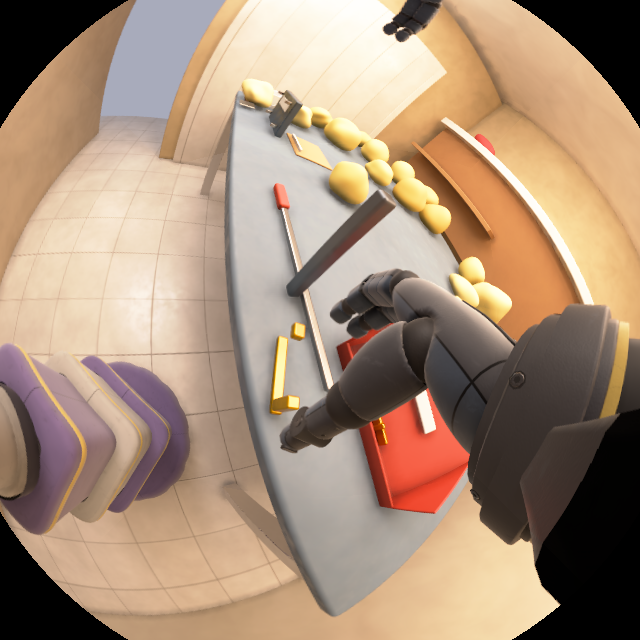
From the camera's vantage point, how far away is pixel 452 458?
0.311m

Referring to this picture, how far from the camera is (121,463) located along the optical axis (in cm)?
22.2

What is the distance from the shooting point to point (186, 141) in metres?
1.215

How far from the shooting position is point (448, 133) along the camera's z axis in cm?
144.5

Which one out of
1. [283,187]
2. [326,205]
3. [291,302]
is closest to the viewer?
[291,302]

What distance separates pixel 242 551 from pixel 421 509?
3.542 ft

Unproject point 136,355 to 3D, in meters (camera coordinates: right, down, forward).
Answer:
(-0.860, 0.166, 0.799)

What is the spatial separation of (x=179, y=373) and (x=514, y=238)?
2351 millimetres

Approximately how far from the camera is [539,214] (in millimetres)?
927

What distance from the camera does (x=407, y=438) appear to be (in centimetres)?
33.2

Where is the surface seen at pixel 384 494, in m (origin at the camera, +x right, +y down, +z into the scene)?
(0.104, 0.282, 0.276)

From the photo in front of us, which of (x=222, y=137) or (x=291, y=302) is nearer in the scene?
(x=291, y=302)

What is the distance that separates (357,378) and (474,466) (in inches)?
1.94

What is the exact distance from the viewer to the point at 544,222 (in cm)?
90.8

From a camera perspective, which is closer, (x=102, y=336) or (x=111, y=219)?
(x=102, y=336)

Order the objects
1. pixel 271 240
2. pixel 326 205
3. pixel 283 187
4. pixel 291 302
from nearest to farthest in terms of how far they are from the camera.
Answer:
pixel 291 302
pixel 271 240
pixel 283 187
pixel 326 205

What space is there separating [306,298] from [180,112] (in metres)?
2.014

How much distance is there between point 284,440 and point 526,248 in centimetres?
196.2

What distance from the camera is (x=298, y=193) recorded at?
0.527m

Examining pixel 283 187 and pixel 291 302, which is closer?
pixel 291 302

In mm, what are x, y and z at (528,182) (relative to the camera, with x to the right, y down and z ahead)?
(2003, -1321, 1190)

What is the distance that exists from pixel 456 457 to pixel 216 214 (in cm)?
181.8

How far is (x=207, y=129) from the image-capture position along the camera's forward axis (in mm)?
1196
